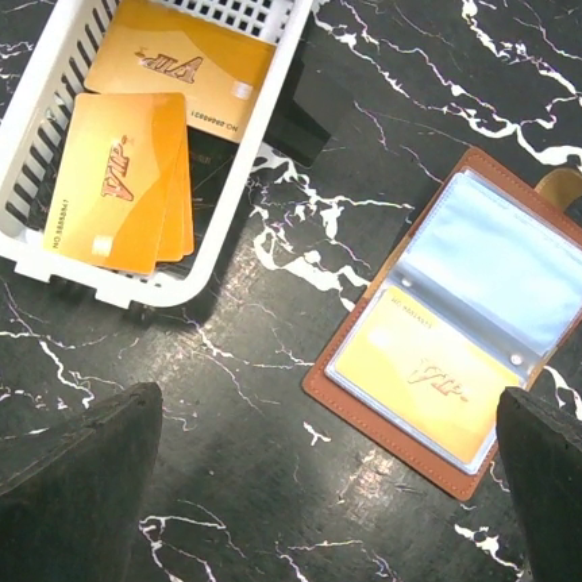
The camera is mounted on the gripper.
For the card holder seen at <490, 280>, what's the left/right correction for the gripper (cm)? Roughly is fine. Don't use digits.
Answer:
Right by eight centimetres.
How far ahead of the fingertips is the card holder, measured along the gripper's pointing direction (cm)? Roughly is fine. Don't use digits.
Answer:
Thirteen centimetres.
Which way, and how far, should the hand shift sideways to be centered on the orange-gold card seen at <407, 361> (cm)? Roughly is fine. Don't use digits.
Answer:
Right by four centimetres.
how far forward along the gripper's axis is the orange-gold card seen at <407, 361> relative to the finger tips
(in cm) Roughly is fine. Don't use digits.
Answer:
Ten centimetres.
